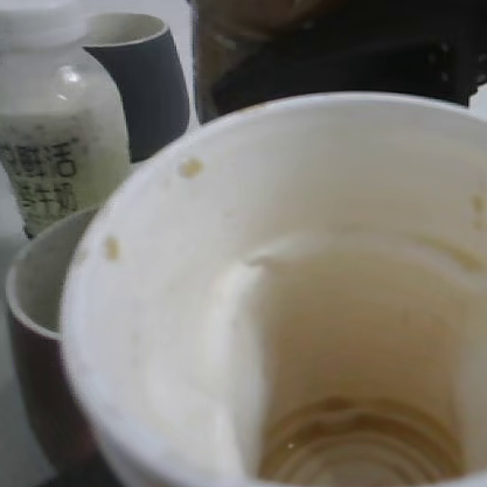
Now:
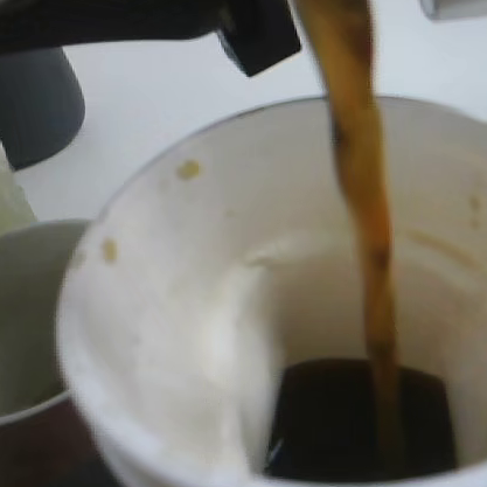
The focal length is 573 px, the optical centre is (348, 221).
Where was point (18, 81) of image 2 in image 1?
[139, 85]
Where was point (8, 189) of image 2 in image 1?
[124, 170]
